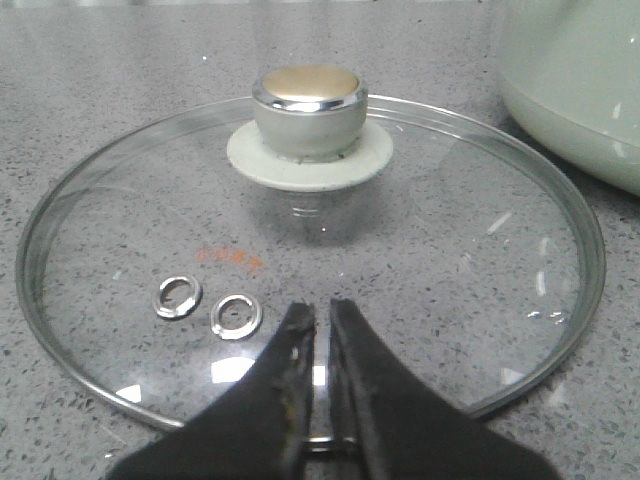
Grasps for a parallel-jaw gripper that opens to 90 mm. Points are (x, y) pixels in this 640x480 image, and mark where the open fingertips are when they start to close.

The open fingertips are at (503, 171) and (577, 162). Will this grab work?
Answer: Yes

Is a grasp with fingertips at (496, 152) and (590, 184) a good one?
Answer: No

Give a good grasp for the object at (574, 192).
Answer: [[494, 171], [586, 164]]

